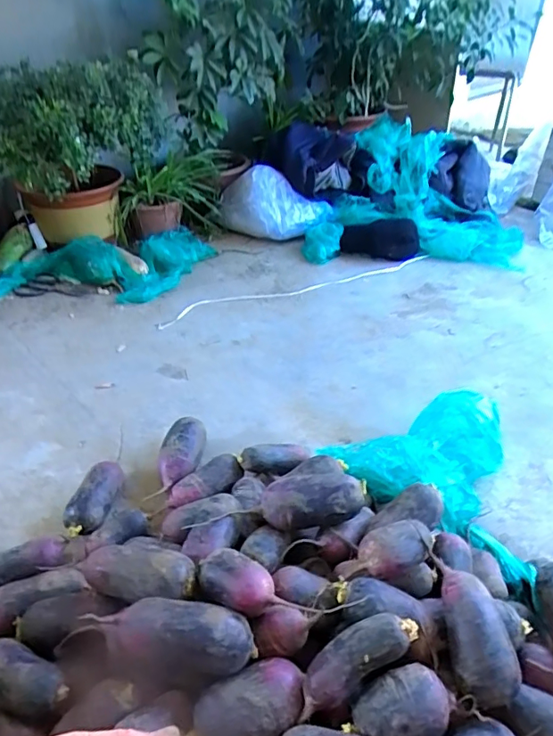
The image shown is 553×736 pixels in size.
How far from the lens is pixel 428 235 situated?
1.670 metres

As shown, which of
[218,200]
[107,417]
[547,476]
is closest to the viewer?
[547,476]

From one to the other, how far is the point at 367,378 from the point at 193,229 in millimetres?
1057

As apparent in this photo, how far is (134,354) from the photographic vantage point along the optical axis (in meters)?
1.243

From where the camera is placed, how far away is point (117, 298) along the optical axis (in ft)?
4.761

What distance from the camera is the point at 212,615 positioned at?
1.817ft

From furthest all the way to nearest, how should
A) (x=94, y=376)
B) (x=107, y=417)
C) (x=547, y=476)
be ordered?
(x=94, y=376) → (x=107, y=417) → (x=547, y=476)

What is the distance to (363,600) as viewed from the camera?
0.583 metres

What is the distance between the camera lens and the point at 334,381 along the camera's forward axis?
3.806 ft

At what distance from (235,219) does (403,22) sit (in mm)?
944

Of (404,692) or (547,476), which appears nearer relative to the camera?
(404,692)

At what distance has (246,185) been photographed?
1.786 m

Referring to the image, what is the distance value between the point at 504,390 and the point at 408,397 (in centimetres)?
21.9

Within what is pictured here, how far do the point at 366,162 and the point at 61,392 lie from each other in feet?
4.383

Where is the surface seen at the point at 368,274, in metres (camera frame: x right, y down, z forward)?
(0.286, -0.288, 1.553)

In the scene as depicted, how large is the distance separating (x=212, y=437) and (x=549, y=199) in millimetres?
1495

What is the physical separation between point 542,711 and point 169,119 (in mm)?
1789

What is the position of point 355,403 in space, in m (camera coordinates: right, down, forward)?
(0.174, 0.078, 1.107)

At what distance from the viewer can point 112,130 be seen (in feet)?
4.654

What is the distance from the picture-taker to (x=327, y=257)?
1.628 meters

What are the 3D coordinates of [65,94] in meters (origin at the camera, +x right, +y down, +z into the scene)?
(-0.617, -0.799, 1.467)

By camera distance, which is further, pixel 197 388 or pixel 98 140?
pixel 98 140

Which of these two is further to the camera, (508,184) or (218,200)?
(508,184)
